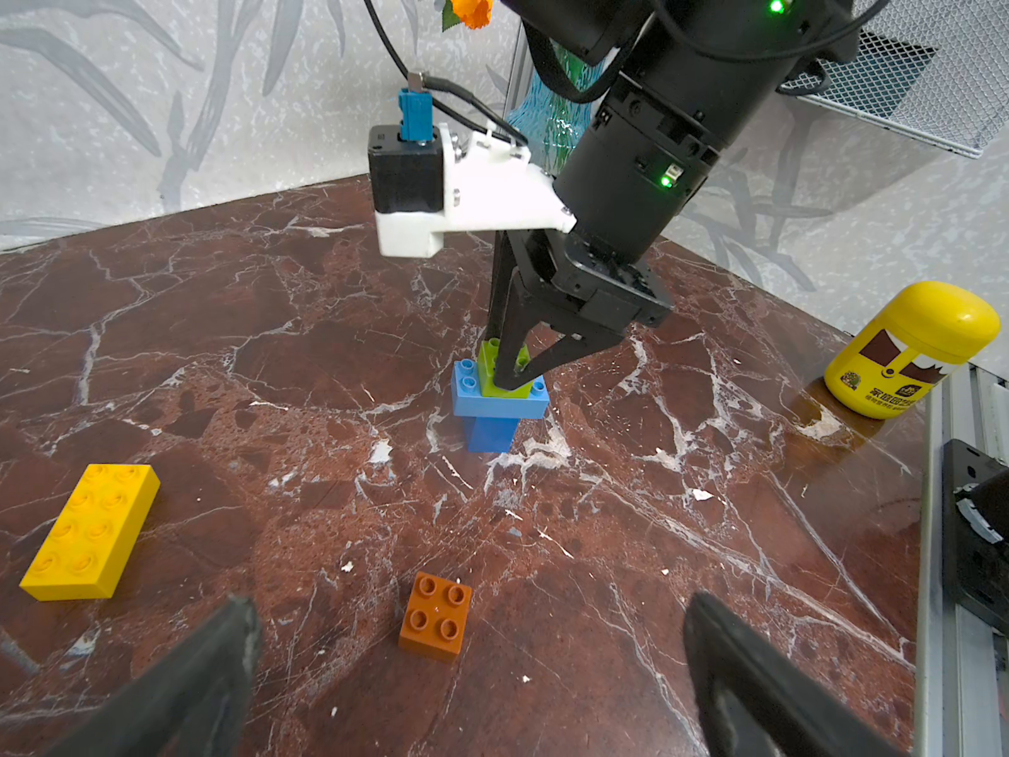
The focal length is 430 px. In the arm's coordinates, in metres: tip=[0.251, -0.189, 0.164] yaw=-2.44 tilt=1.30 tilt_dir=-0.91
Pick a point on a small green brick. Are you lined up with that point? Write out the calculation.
Small green brick: at (483, 371)
Going straight down, the gripper lands at: (418, 747)
Error right in the image ≈ 0.022 m
Error up in the image ≈ 0.173 m
Image right, in the arm's axes = (cos(yaw), sin(yaw)) = (cos(-2.44), sin(-2.44)) = (-0.764, -0.645)
Image up, in the arm's axes = (-sin(yaw), cos(yaw)) = (0.645, -0.764)
Move = error right × image right + error up × image up = 0.022 × (-0.764, -0.645) + 0.173 × (0.645, -0.764) = (0.095, -0.146) m
New position = tip + move = (0.251, -0.189) + (0.095, -0.146) = (0.346, -0.335) m
Distance to move = √(0.095² + (-0.146)²) = 0.174 m
Lined up (within 0.02 m)? 0.174 ≥ 0.02, so no
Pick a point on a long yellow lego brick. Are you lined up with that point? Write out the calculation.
Long yellow lego brick: at (84, 553)
Going straight down, the gripper lands at: (418, 747)
Error right in the image ≈ -0.176 m
Error up in the image ≈ 0.065 m
Image right, in the arm's axes = (cos(yaw), sin(yaw)) = (cos(-2.44), sin(-2.44)) = (-0.764, -0.645)
Image up, in the arm's axes = (-sin(yaw), cos(yaw)) = (0.645, -0.764)
Move = error right × image right + error up × image up = -0.176 × (-0.764, -0.645) + 0.065 × (0.645, -0.764) = (0.176, 0.064) m
New position = tip + move = (0.251, -0.189) + (0.176, 0.064) = (0.427, -0.125) m
Distance to move = √(0.176² + 0.064²) = 0.187 m
Lined up (within 0.02 m)? 0.187 ≥ 0.02, so no
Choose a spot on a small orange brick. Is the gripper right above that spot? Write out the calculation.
Small orange brick: at (437, 608)
Going straight down, the gripper lands at: (418, 747)
Error right in the image ≈ 0.004 m
Error up in the image ≈ 0.051 m
Image right, in the arm's axes = (cos(yaw), sin(yaw)) = (cos(-2.44), sin(-2.44)) = (-0.764, -0.645)
Image up, in the arm's axes = (-sin(yaw), cos(yaw)) = (0.645, -0.764)
Move = error right × image right + error up × image up = 0.004 × (-0.764, -0.645) + 0.051 × (0.645, -0.764) = (0.030, -0.042) m
New position = tip + move = (0.251, -0.189) + (0.030, -0.042) = (0.281, -0.231) m
Distance to move = √(0.030² + (-0.042)²) = 0.052 m
Lined up (within 0.02 m)? 0.052 ≥ 0.02, so no
